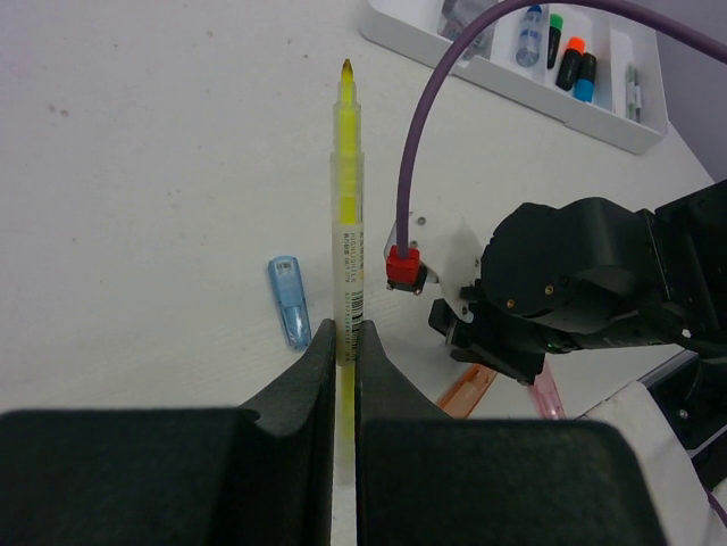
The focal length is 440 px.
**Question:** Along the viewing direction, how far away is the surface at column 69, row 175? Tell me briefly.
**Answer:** Roughly 38.8 cm.

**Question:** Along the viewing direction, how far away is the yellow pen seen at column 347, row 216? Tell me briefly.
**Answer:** Roughly 12.5 cm.

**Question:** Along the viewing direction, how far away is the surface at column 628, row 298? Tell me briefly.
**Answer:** Roughly 21.2 cm.

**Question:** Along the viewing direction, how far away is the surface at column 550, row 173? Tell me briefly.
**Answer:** Roughly 56.1 cm.

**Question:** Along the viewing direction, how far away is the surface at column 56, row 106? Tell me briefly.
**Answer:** Roughly 40.9 cm.

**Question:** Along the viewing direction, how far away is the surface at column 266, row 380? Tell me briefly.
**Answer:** Roughly 37.0 cm.

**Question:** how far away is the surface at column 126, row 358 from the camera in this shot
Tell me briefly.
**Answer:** Somewhere near 34.7 cm.

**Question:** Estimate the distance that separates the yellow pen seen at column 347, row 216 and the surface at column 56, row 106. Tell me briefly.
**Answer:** Around 42.8 cm.

